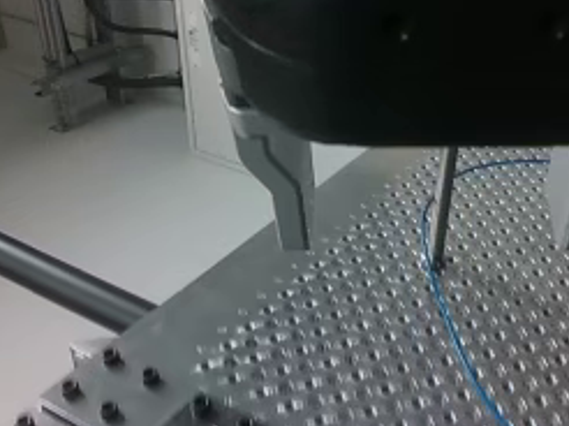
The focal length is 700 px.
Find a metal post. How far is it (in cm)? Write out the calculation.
Location: (26, 265)
Edge pixels: (3, 277), (20, 241)
Size in pixels = sqrt((20 - 3)^2 + (277 - 241)^2) = 40 px
Real size: about 2.9 cm
Distance from the camera = focal length * real size / size in pixels = 700 * 2.9 / 40 = 50.8 cm
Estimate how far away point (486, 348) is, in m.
0.444
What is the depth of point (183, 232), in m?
1.670
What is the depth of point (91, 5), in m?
2.051
